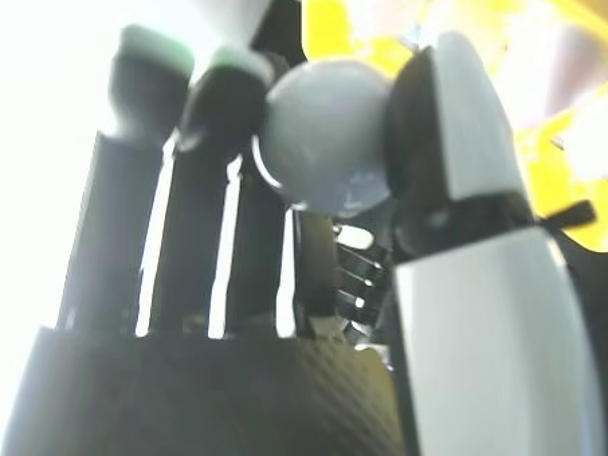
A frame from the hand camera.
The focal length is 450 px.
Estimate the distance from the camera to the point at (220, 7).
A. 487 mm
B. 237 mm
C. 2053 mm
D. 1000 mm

A. 487 mm

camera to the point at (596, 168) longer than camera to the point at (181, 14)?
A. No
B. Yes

A. No

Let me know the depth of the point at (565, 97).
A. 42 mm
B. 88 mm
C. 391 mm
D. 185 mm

D. 185 mm

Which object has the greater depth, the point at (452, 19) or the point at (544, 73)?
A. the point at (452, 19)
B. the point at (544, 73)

A. the point at (452, 19)

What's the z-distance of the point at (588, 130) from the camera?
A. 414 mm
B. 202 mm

B. 202 mm

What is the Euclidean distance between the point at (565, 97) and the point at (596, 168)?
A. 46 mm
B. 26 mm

A. 46 mm

